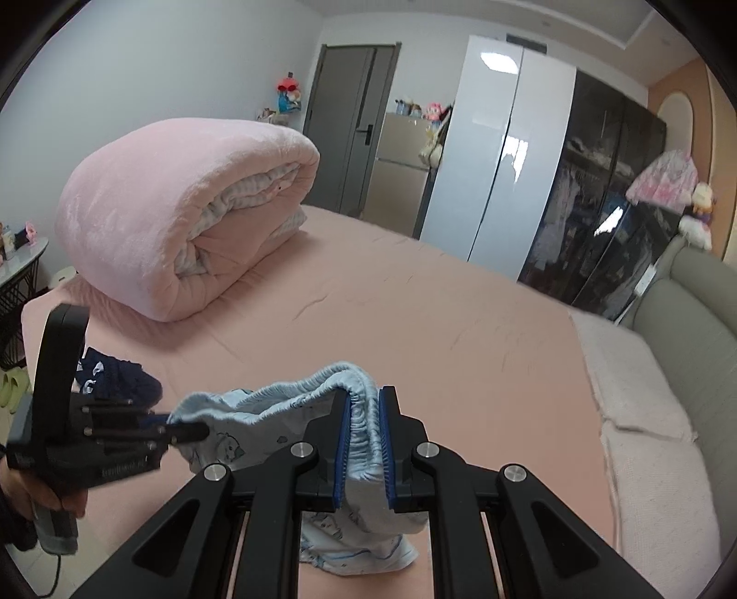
point (x=310, y=102) depth ... 2.224m.
camera-to-point (x=503, y=278) distance ... 1.052m.
distance point (x=215, y=145) to point (x=208, y=265) ... 0.252m.
closer one (point (x=208, y=265), point (x=458, y=404)) ... Point (x=458, y=404).
point (x=215, y=145) camera range ... 0.398m.
depth reading for point (x=524, y=198) ... 1.518m.
point (x=132, y=316) observed depth ... 0.451m.
